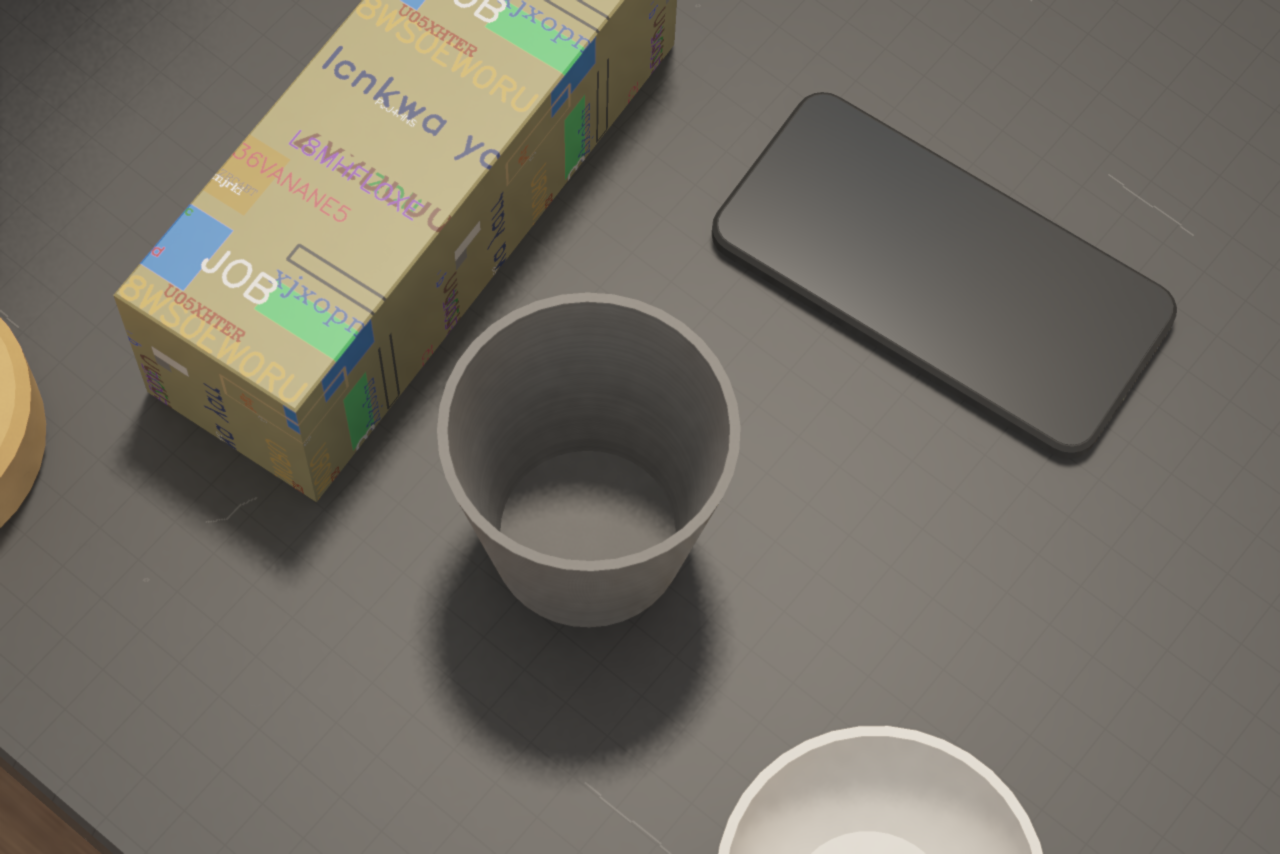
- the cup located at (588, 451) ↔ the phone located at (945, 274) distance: 0.133 m
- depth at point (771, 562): 0.867 m
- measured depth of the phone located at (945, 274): 0.900 m
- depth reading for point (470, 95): 0.849 m
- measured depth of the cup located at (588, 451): 0.876 m
